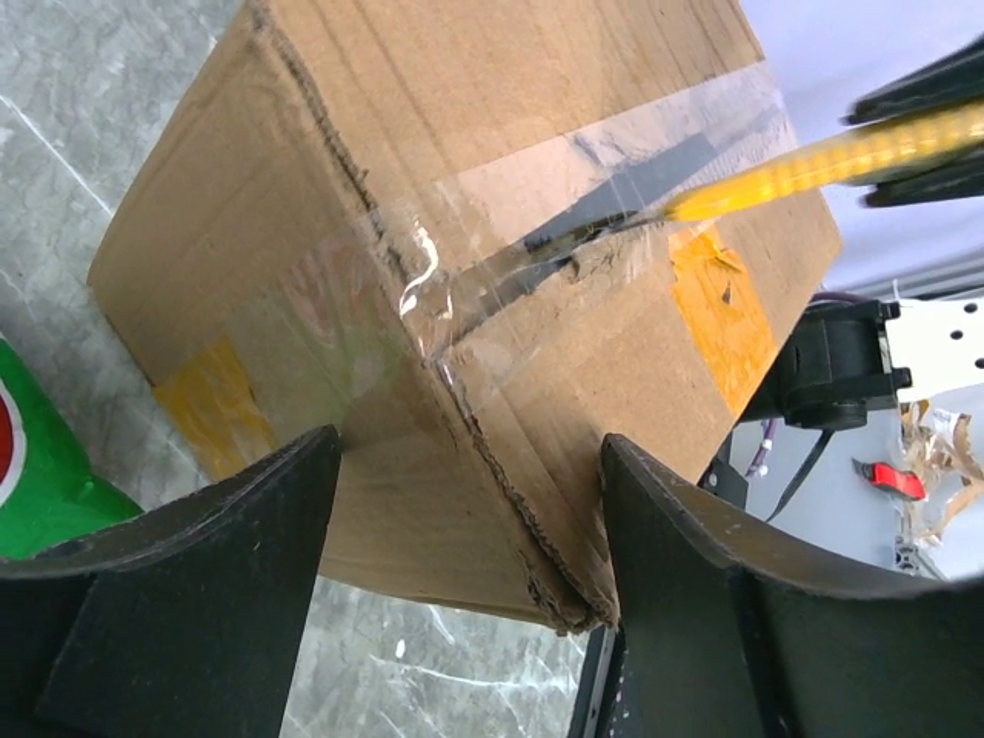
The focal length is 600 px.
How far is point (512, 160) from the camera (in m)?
0.14
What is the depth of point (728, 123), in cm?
22.1
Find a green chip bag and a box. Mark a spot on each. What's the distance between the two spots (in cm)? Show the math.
Green chip bag: pixel (53, 498), depth ≈ 17.0 cm
Box: pixel (332, 249), depth ≈ 11.8 cm
Gap across the image ≈ 11.2 cm
Depth gap = 17.0 - 11.8 = 5.2 cm
Straight-line distance = √(gap across the image² + depth gap²) = √(11.2² + 5.2²) = 12.3 cm
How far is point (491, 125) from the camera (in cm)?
13.8
